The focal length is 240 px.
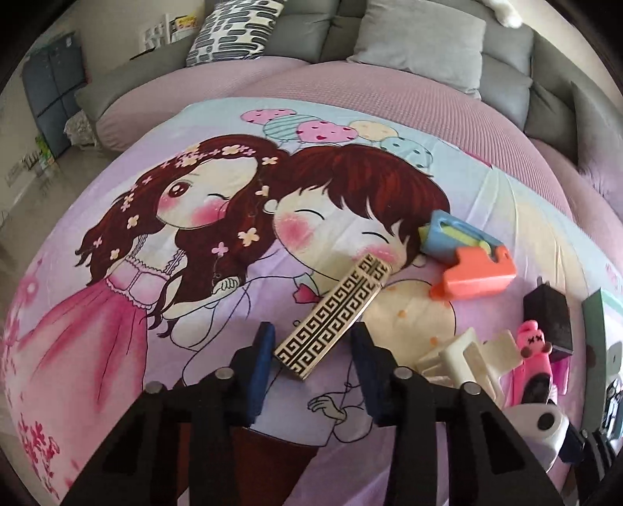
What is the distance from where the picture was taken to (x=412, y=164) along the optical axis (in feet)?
0.640

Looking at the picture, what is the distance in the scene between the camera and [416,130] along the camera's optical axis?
252 millimetres

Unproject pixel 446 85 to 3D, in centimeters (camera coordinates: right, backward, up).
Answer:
(37.4, -43.2, 50.5)

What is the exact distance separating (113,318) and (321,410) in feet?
0.460

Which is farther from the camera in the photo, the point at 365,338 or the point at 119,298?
the point at 119,298

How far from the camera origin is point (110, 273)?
0.438 ft

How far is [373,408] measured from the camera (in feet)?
0.230

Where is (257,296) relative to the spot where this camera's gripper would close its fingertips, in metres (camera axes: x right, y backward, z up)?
(-0.030, -0.002, 0.019)

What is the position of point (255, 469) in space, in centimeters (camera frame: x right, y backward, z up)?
(-2.6, -8.3, -9.7)

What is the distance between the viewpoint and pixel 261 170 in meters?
0.180

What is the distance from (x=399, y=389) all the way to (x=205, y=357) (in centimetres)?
9.6

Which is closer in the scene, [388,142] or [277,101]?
[388,142]

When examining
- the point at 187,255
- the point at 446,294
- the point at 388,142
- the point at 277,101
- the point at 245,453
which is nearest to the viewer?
the point at 245,453

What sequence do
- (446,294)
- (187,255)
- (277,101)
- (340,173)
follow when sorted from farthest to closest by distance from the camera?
(277,101), (340,173), (187,255), (446,294)

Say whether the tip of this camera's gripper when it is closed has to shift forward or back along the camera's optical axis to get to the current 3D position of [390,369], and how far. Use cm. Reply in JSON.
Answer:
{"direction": "back", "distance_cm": 4.9}

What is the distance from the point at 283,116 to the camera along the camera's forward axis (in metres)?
0.238

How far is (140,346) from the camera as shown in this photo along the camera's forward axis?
109mm

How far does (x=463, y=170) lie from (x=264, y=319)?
241mm

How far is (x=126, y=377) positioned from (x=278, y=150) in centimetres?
21.0

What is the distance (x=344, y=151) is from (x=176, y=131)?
8.47 inches

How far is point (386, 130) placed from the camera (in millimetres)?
232

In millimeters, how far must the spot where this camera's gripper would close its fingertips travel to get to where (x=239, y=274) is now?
53

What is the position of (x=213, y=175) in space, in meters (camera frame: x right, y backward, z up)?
(-0.080, -0.177, 0.077)

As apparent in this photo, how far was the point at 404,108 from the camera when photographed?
0.996 ft

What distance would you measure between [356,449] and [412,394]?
0.054m

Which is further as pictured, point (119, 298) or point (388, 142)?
point (388, 142)

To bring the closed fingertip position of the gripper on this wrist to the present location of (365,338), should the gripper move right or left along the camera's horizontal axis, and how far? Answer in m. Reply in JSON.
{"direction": "right", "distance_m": 0.025}
